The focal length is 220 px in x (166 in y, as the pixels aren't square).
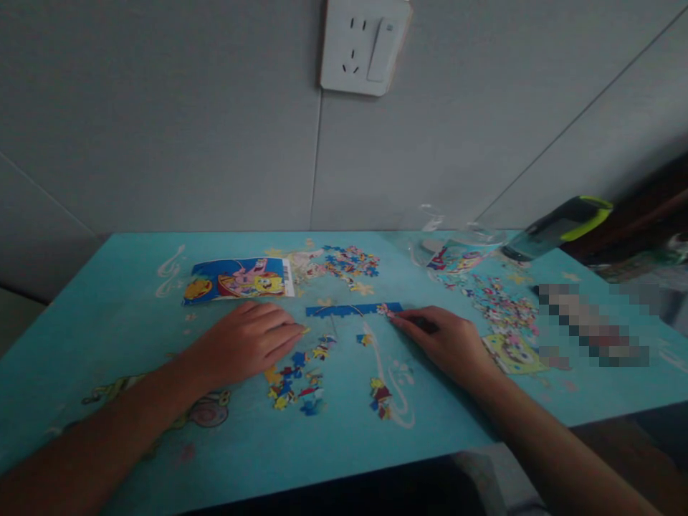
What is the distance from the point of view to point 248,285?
333 mm

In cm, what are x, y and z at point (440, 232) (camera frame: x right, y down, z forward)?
(19.9, -7.0, 47.7)

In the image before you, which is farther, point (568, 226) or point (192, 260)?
point (568, 226)

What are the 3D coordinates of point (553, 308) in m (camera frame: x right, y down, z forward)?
(0.394, 0.126, 0.444)

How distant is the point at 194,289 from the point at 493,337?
459mm

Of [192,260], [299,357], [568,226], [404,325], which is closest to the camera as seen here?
[299,357]

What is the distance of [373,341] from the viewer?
0.310m

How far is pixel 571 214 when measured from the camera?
0.404 meters

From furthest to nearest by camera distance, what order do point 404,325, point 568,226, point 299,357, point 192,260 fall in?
point 568,226 > point 192,260 > point 404,325 > point 299,357

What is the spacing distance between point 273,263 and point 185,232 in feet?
0.721

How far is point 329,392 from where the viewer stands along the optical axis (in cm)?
25.3

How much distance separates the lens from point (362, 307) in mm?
350

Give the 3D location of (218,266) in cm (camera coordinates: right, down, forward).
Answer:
(-21.1, 1.9, 36.2)

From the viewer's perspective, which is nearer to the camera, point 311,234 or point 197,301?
point 197,301

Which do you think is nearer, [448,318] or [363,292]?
[448,318]

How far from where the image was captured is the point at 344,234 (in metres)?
0.494

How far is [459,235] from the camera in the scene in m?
0.374

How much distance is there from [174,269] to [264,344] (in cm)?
25.8

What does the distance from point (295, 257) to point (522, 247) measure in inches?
20.46

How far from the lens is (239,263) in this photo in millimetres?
370

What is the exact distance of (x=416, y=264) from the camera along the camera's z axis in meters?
0.448

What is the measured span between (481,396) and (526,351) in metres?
0.151

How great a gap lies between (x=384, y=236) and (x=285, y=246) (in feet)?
0.731
